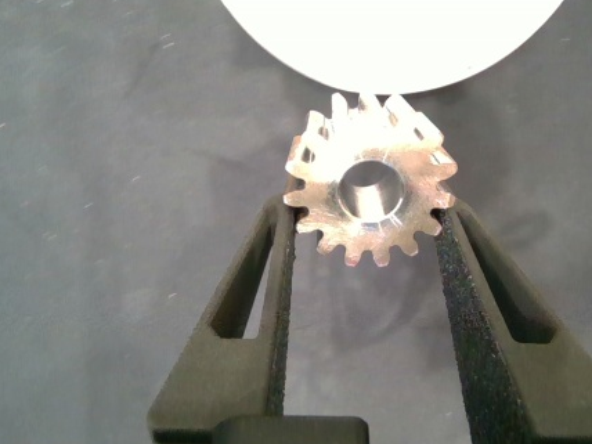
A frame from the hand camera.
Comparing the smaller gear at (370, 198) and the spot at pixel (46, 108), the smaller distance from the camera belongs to the smaller gear at (370, 198).
